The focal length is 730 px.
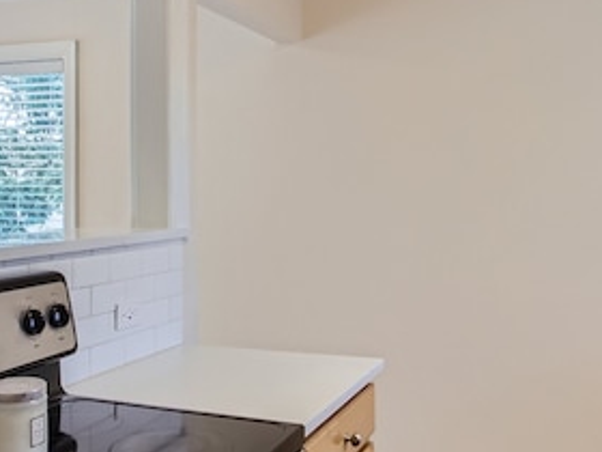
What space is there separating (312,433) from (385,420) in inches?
68.9

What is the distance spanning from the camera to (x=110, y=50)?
3.73 m

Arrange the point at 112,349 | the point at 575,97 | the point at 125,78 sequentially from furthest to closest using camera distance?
the point at 125,78 → the point at 575,97 → the point at 112,349

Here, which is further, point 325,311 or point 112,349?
point 325,311

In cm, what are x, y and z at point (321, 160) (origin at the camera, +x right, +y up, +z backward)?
(10, 30, -325)

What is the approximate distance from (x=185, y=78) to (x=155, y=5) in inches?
9.6

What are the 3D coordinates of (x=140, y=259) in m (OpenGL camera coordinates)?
(-0.46, -0.09, -2.15)

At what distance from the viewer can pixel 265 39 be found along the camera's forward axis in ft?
10.8

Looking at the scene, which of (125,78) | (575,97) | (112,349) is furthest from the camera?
(125,78)

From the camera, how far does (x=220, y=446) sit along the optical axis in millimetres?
1362

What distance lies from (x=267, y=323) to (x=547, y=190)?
4.51 feet

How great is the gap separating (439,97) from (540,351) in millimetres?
1126

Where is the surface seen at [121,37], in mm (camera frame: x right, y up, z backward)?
(-901, 956, -3698)

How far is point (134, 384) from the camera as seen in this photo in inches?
72.0

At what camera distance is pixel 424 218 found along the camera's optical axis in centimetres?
311

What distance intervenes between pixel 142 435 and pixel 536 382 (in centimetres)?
202

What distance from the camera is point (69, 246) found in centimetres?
183

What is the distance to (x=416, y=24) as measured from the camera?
3.07m

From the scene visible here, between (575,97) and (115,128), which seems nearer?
(575,97)

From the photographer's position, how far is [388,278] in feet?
10.5

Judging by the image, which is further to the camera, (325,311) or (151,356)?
(325,311)

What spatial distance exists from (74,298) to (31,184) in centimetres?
228

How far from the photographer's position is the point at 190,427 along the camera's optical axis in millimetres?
1479
